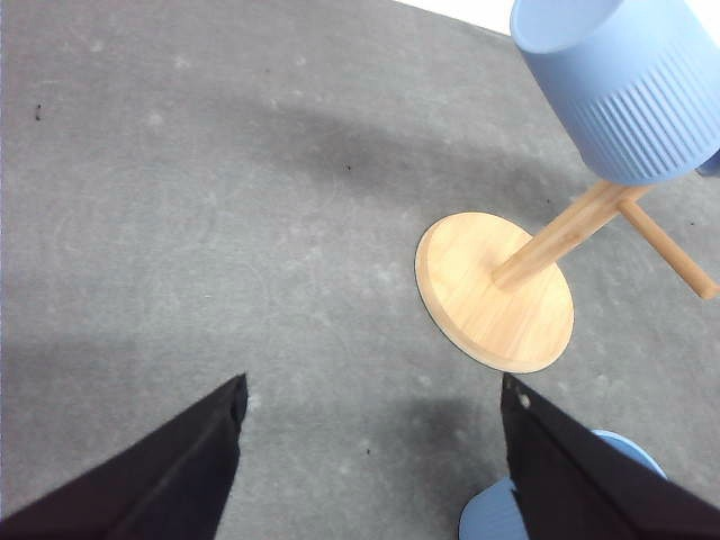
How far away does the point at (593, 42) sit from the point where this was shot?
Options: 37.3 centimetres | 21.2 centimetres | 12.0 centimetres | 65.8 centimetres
21.2 centimetres
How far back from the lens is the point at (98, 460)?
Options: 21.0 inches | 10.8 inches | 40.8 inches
10.8 inches
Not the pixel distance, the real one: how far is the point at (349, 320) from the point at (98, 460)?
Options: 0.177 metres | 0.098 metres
0.177 metres
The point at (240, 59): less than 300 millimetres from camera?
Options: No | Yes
No
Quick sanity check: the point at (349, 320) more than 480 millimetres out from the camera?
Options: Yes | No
No
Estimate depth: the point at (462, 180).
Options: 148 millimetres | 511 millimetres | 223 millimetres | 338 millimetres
511 millimetres
